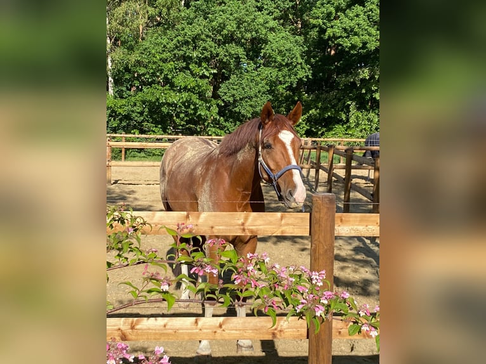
The horizontal wooden board at x=255, y=222 width?
about 0.13 meters
the horse at x=234, y=179 or the horizontal wooden board at x=255, y=222 nearer to camera
the horizontal wooden board
